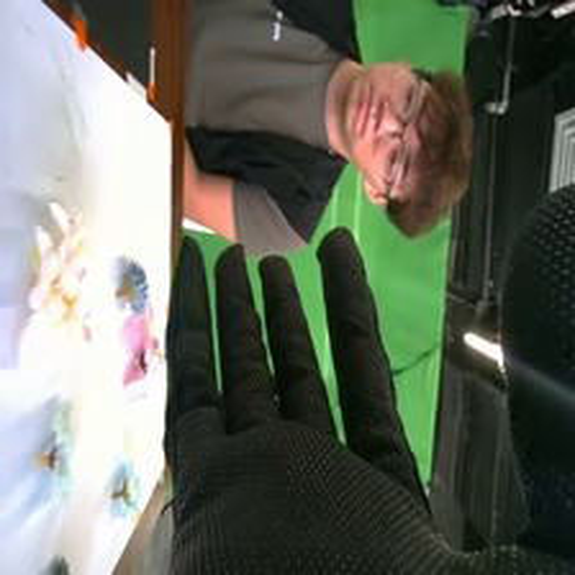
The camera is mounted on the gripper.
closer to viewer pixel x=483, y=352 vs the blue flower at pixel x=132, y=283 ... The blue flower at pixel x=132, y=283
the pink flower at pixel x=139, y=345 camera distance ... 34.3 cm
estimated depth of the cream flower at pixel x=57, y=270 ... 21.8 cm
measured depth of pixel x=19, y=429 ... 19.0 cm
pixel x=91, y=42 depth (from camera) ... 24.7 cm
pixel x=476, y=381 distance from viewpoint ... 234.3 cm
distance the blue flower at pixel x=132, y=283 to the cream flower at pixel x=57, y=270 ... 8.6 cm
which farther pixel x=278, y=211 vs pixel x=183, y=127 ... Pixel x=278, y=211
